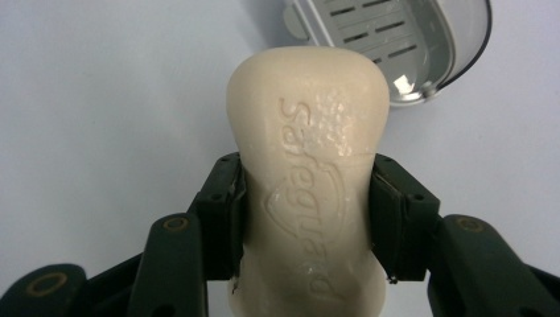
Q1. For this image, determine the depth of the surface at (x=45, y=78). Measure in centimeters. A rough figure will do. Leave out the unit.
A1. 17

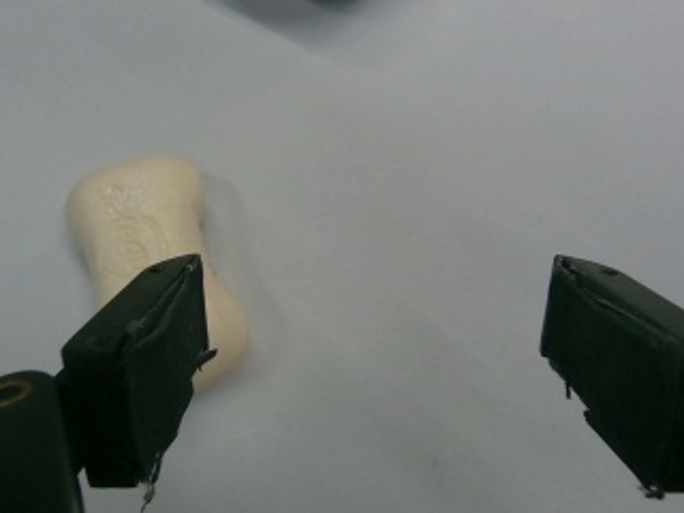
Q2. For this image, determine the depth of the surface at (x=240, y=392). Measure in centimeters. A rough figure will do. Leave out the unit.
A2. 17

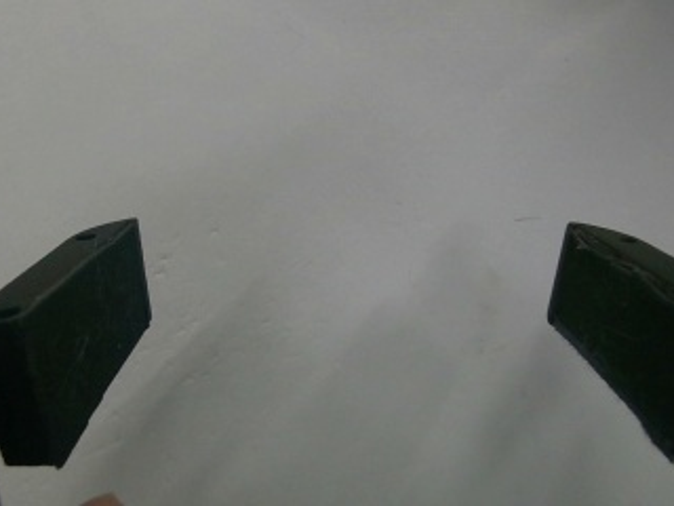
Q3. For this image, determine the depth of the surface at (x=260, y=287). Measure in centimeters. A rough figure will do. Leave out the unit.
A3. 13

